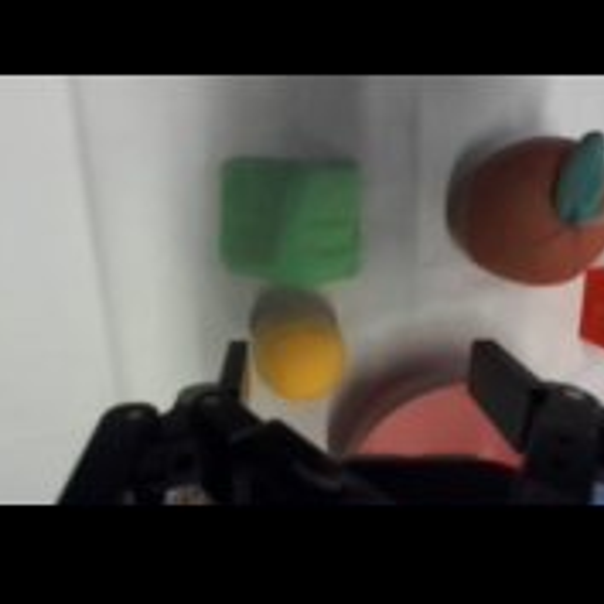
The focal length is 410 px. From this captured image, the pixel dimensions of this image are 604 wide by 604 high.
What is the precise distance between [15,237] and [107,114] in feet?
0.370

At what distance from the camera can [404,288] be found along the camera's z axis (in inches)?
12.68

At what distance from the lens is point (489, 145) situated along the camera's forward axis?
300mm

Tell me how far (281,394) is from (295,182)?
137 millimetres

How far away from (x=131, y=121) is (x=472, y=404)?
1.102ft

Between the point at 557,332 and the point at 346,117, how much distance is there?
0.239 meters

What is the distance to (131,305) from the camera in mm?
312

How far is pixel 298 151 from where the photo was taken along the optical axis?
0.292 meters

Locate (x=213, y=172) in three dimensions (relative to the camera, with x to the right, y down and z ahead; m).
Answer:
(-0.064, -0.093, 0.292)

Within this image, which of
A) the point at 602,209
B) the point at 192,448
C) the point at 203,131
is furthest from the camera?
the point at 203,131

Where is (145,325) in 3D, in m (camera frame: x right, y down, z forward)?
(-0.122, 0.019, 0.317)

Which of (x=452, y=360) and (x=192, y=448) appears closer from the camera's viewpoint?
(x=192, y=448)

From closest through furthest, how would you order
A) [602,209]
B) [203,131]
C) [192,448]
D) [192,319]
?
[192,448]
[602,209]
[203,131]
[192,319]

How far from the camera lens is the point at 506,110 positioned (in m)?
0.295

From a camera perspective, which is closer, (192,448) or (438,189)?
(192,448)

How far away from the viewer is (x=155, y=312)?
314 mm

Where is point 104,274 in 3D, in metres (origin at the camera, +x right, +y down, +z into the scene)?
(-0.149, -0.021, 0.305)

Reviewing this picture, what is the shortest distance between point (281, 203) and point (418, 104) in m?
0.123

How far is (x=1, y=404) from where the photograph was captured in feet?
1.067

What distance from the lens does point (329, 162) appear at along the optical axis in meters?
0.295

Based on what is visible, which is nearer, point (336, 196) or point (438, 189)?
point (336, 196)

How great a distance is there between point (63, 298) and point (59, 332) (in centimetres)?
2.8

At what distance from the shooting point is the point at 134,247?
30.1 cm
